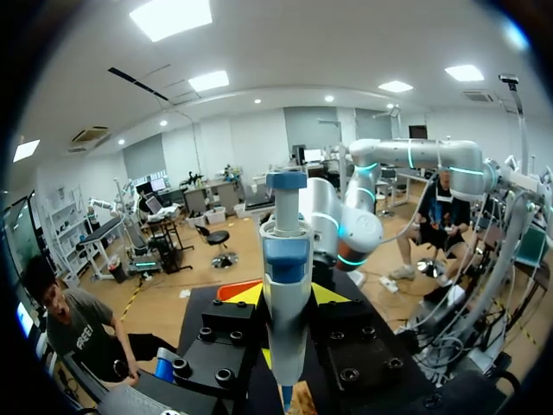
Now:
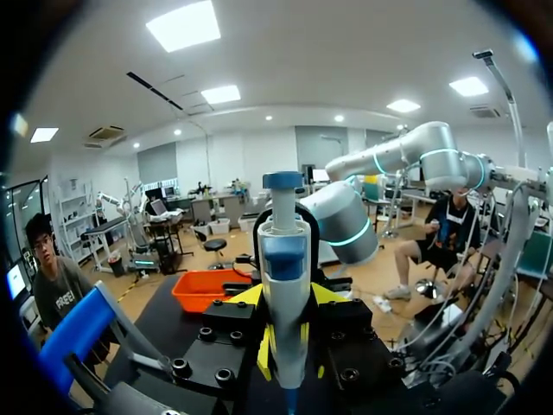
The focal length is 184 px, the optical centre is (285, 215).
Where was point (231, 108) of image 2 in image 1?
[218, 94]
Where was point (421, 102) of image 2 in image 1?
[414, 84]
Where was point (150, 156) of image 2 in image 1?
[136, 150]
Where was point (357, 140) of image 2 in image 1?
[346, 118]
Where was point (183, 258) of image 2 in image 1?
[184, 254]
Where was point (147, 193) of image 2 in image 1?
[137, 189]
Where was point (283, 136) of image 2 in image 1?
[272, 118]
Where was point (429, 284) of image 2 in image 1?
[430, 263]
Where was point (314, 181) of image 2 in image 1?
[305, 161]
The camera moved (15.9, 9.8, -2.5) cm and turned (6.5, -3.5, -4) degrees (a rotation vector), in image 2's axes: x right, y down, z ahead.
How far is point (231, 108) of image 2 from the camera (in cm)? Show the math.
In image 1: (218, 94)
Lens distortion: too large to triangulate
Depth by eye: about 319.2 cm
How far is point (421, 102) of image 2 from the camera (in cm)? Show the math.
In image 1: (414, 84)
Lens distortion: too large to triangulate
Depth by eye: about 248.3 cm
